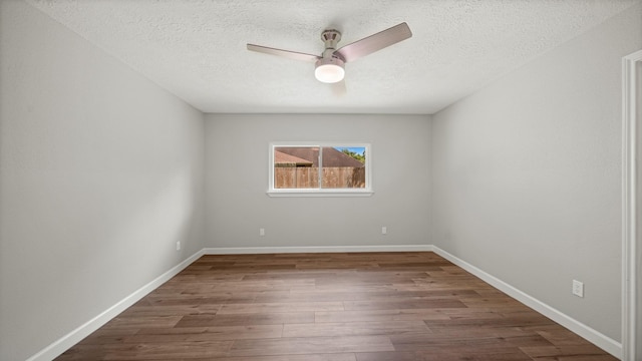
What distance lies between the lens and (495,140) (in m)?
2.93

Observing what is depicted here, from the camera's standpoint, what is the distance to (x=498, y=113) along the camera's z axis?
2.87 metres

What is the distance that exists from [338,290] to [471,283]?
154 centimetres

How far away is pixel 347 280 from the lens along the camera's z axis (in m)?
3.12

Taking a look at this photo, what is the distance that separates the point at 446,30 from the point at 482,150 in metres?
1.72

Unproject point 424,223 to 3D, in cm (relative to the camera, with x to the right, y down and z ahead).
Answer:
(173, 71, 443)

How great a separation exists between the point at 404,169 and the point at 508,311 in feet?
8.09

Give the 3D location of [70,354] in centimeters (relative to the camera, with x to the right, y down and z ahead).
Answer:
(-170, 118, 180)

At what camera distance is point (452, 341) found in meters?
1.94

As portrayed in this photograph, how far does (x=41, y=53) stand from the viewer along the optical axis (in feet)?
5.57

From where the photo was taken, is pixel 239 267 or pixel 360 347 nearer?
pixel 360 347

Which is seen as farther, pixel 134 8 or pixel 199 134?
pixel 199 134

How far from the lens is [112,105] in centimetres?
231

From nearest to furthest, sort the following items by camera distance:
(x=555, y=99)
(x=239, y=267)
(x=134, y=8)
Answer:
(x=134, y=8) < (x=555, y=99) < (x=239, y=267)

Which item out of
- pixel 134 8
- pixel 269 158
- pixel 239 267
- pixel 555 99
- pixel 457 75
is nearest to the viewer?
pixel 134 8

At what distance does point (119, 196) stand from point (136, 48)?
4.20 feet

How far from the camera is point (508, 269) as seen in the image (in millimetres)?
2742

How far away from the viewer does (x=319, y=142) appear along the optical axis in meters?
4.36

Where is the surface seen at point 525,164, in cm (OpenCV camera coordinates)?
(193, -15, 252)

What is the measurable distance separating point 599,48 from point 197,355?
11.5ft

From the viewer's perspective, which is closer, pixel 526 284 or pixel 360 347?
pixel 360 347

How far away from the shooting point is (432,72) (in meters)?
2.73

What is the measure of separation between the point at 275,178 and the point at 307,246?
1.23m
